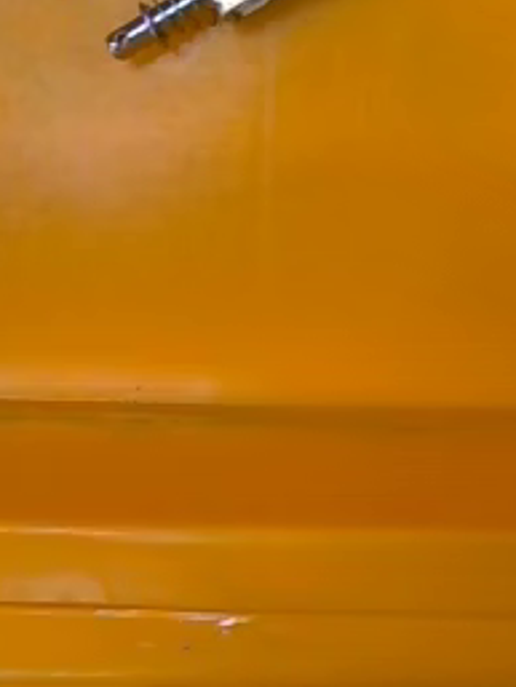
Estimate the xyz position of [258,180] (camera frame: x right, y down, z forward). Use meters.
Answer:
(0.000, -0.034, 0.227)

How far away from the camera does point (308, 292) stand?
230mm

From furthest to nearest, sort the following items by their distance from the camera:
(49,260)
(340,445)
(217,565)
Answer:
(49,260), (340,445), (217,565)

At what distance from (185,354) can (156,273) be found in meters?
0.02

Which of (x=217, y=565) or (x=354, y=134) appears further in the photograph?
(x=354, y=134)

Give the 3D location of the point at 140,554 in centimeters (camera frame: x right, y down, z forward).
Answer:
(-2.0, 3.6, 17.5)

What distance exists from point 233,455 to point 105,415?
37 mm

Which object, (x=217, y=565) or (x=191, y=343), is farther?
(x=191, y=343)

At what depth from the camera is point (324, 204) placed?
226 millimetres

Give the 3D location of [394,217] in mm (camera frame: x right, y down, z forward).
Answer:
(29, -26, 226)

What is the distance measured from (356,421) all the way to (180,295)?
0.154 feet

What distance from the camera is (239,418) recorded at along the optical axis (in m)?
0.23

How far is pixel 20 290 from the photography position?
235 mm

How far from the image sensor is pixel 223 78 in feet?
0.73

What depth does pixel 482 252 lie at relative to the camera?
0.23 metres

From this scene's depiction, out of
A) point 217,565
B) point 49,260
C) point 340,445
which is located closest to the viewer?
point 217,565

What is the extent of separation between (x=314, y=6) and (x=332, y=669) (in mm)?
131

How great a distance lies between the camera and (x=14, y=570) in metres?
0.18

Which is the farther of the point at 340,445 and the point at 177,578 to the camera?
the point at 340,445

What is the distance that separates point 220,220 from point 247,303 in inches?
0.72

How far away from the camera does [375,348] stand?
23.1 cm

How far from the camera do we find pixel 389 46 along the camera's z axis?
22.0 cm

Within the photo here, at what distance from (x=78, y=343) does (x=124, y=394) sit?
15mm
